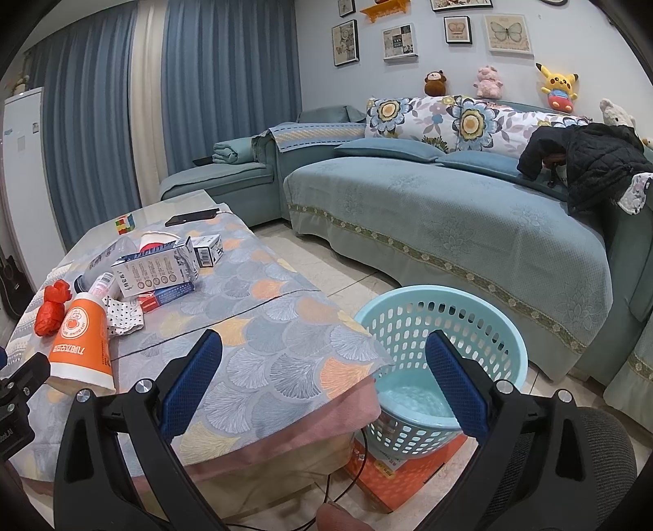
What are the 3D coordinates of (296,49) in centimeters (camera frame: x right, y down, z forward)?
(-33.5, -247.6, 208.1)

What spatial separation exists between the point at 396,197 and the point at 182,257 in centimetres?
70.6

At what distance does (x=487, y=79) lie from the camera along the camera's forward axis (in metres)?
0.902

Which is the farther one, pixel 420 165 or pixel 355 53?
pixel 355 53

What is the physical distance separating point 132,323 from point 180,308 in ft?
0.253

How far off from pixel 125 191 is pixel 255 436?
250.3 centimetres

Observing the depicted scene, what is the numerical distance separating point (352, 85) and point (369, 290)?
1.865 metres

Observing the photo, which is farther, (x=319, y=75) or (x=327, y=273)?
(x=319, y=75)

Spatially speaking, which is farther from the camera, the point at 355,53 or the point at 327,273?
the point at 355,53

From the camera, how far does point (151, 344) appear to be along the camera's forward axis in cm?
23.9

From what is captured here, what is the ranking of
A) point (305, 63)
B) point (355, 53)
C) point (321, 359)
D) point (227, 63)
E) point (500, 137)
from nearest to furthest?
point (321, 359) → point (500, 137) → point (355, 53) → point (227, 63) → point (305, 63)

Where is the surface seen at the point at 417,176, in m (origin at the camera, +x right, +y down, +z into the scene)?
(0.334, -0.325, 0.840)

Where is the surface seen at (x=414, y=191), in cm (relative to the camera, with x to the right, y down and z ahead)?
(29.1, -24.2, 76.5)

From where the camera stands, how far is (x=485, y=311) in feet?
1.212

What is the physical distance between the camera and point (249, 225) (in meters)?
1.585

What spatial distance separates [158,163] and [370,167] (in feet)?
6.605

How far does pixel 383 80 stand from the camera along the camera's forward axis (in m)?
1.551

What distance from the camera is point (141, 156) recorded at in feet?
5.494

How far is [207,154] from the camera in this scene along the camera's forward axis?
208.9 cm

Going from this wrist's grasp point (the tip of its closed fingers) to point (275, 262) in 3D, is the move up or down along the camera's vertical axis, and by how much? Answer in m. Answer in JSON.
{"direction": "up", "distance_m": 0.041}

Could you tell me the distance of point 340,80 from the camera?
1864 mm

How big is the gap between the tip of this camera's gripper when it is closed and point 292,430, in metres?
0.108

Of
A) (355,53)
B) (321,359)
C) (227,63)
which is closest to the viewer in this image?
(321,359)

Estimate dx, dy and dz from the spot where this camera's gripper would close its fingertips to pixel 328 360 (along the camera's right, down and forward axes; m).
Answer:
(0.001, 0.051, 0.092)

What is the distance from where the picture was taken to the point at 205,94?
1.807 metres

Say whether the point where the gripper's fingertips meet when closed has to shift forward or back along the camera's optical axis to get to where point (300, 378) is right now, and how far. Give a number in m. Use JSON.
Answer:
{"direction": "forward", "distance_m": 0.076}

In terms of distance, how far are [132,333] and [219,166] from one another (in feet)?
5.524
